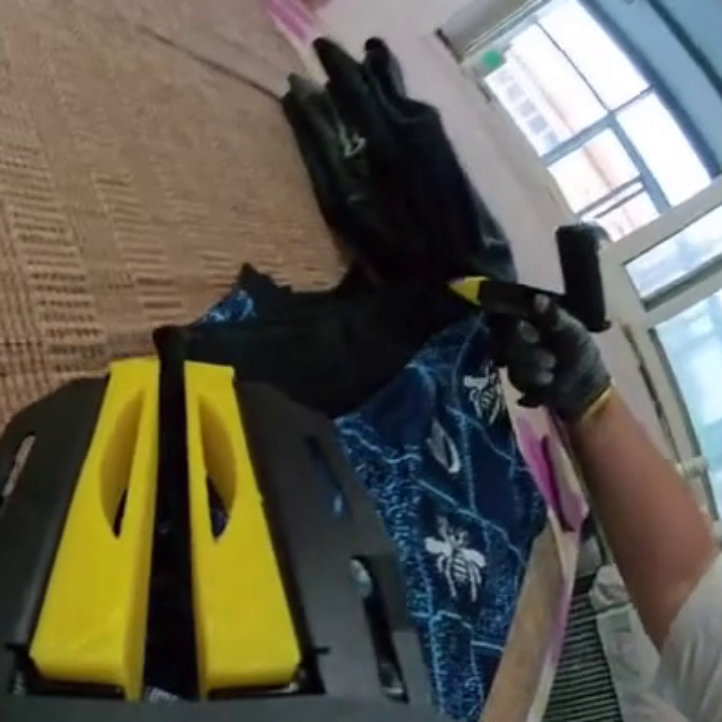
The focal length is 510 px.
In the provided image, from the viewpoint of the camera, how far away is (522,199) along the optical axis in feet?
4.80

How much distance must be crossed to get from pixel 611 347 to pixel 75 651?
1.58m

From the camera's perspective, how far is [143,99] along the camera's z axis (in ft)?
1.16

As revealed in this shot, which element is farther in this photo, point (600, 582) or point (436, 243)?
point (600, 582)

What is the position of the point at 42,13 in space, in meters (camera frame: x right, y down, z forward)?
(-0.228, -0.284, 0.295)

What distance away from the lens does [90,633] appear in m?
0.06

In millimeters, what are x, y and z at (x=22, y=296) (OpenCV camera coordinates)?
(-147, -30, 189)

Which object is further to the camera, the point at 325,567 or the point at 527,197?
the point at 527,197

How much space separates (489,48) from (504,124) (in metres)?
0.29

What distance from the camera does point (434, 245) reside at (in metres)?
0.57

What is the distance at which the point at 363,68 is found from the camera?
0.54 metres

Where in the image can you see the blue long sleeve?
(429, 507)

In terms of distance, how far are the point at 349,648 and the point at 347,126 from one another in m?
0.54

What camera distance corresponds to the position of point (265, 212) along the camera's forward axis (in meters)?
0.43

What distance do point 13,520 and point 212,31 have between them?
0.71m

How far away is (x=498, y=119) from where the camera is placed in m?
1.47

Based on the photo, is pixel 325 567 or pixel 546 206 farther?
pixel 546 206

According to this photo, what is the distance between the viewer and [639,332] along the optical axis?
1.42 metres
